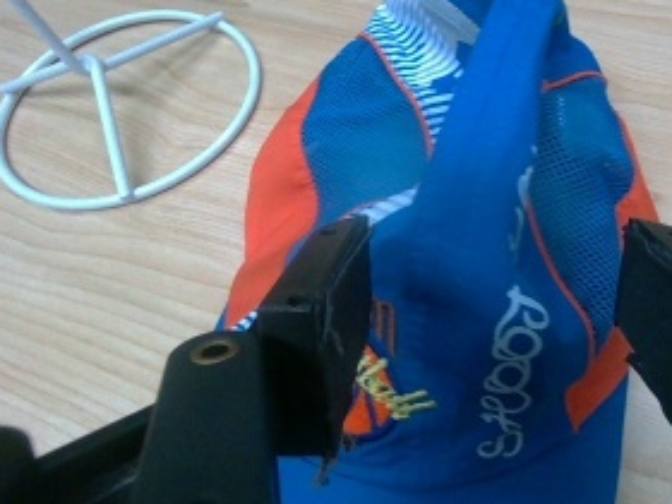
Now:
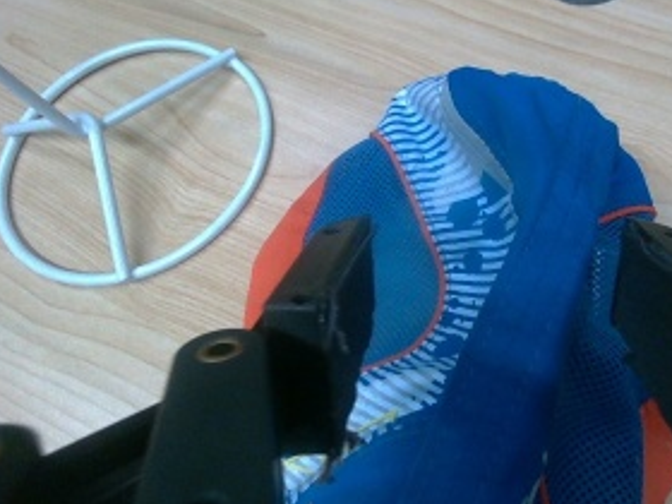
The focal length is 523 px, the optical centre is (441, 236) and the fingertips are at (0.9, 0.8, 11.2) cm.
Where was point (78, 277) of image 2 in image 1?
[77, 202]
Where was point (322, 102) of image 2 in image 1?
[305, 50]
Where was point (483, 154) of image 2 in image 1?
[459, 22]
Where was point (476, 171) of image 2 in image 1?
[452, 47]
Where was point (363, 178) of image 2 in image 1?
[352, 72]
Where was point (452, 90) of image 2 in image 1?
out of view
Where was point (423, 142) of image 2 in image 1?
[403, 42]
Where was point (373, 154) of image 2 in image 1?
[359, 53]
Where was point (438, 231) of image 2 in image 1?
[423, 97]
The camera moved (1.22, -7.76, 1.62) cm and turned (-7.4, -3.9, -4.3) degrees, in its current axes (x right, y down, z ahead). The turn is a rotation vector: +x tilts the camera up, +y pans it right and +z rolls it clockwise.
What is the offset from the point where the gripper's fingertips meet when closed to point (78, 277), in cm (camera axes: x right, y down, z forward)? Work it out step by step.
Match in image 1: (77, 202)
Lens distortion: small
Corrected for the turn = (77, 202) rotated by (7.4, 3.9, 4.3) degrees = (127, 111)
Parallax in y = 111 − 277 = -166 px
Pixels from centre = 111 − 236 = -125 px
Depth = (focal length × move down − pixels from centre × move ahead) / parallax = (523 × (-7.76) − (-125) × 1.62) / (-166) = (-4058.48 − (-202.5)) / (-166) = -3855.98 / (-166) = 23.2 cm
Right of the camera ≈ -16.3 cm
Down from the camera ≈ 1.8 cm
Offset = (right, down, depth) − fingertips = (-16.3, 1.8, 23.2) − (0.9, 0.8, 11.2) = (-17.2, 1.0, 12.0) cm
If I closed now, would that point be between the fingertips? no
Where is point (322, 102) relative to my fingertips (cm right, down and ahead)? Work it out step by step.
Match in image 1: (305, 50)
Lens distortion: small
Corrected for the turn = (305, 50) rotated by (7.4, 3.9, 4.3) degrees = (353, -36)
Parallax in y = -36 − 102 = -138 px
Pixels from centre = -36 − 236 = -272 px
Depth = (focal length × move down − pixels from centre × move ahead) / parallax = (523 × (-7.76) − (-272) × 1.62) / (-138) = (-4058.48 − (-440.64)) / (-138) = -3617.84 / (-138) = 26.2 cm
Right of the camera = (x − centre x) × depth / focal length = (322 − 441) × 26.2 / 523 = -6.0 cm
Down from the camera = (y − centre y) × depth / focal length = (102 − 236) × 26.2 / 523 = -6.7 cm
Offset = (right, down, depth) − fingertips = (-6.0, -6.7, 26.2) − (0.9, 0.8, 11.2) = (-6.9, -7.5, 15.0) cm
If I closed now, would that point be between the fingertips? no
